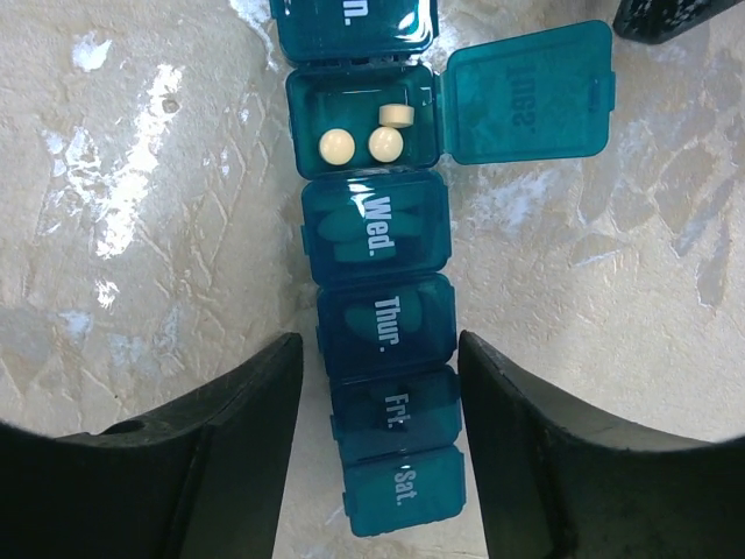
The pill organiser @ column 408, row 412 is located 1.0 inches from the end effector's fingertips.
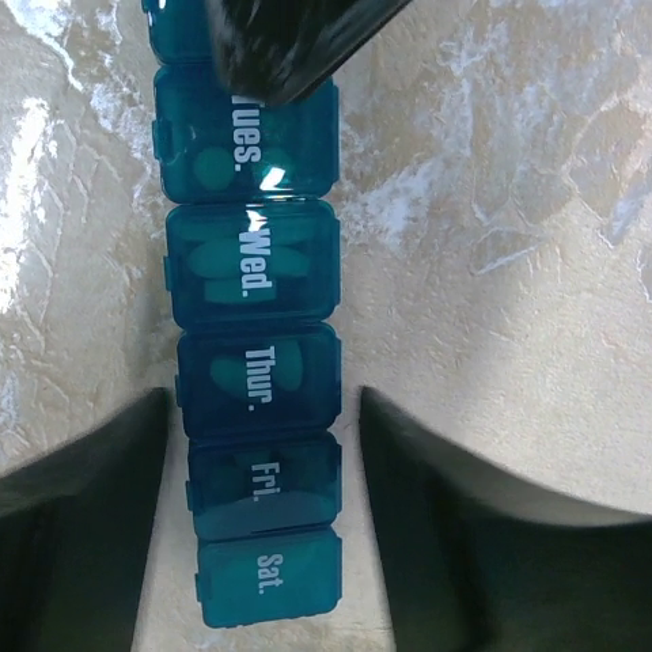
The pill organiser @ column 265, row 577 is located 1.9 inches from the end effector's fingertips.
